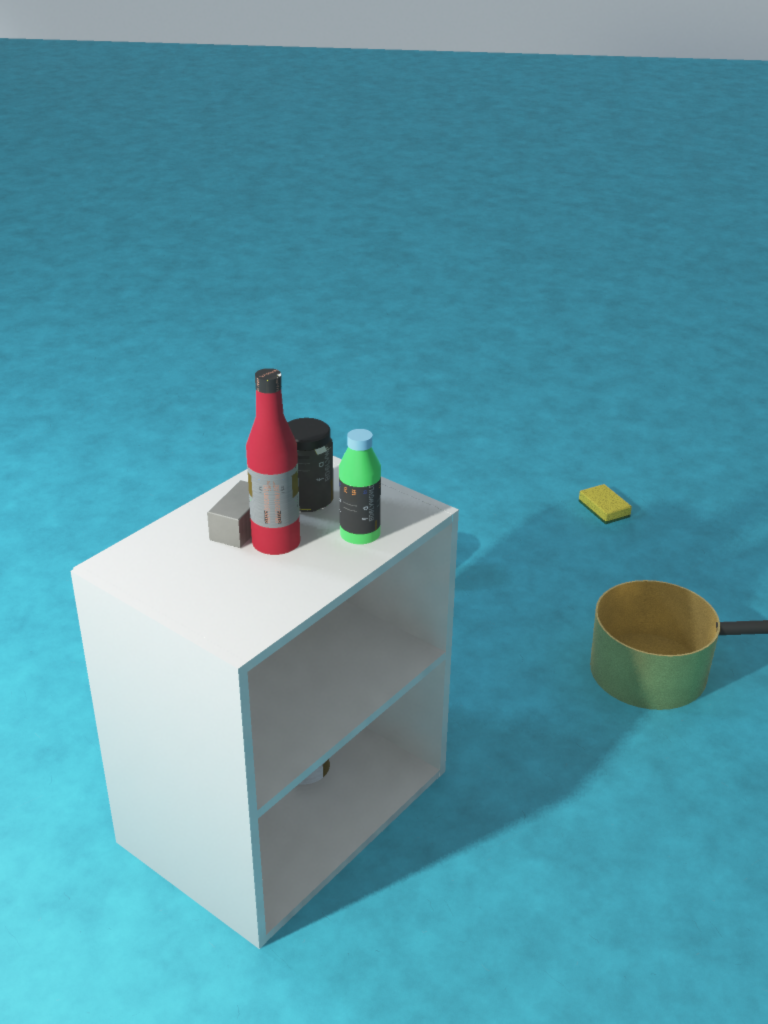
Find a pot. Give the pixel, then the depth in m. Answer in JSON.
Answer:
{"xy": [661, 632], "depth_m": 2.063}

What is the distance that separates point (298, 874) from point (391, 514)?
1.689 ft

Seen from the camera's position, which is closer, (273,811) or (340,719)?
(340,719)

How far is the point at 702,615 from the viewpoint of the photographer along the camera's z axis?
198.4 cm

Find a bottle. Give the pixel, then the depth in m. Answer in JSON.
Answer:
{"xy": [272, 471], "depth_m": 1.385}

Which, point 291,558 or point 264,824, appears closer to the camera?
point 291,558

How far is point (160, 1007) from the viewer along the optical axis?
1.46 metres

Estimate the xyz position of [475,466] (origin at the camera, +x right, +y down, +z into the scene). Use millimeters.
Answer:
(197, -98, 2551)

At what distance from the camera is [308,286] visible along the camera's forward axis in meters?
3.38

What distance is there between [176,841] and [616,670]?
76.0cm

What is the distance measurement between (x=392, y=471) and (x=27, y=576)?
0.78m

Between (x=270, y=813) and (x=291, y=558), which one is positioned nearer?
(x=291, y=558)

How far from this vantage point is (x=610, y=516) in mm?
2361

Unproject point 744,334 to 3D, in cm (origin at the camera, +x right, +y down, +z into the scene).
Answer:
(95.3, -46.9, 313.0)

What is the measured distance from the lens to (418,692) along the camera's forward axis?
5.690 feet

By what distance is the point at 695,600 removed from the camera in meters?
1.99

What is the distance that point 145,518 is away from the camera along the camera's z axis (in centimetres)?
237.1

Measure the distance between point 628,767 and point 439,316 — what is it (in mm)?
1691

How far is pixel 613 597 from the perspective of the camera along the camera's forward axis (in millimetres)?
2010
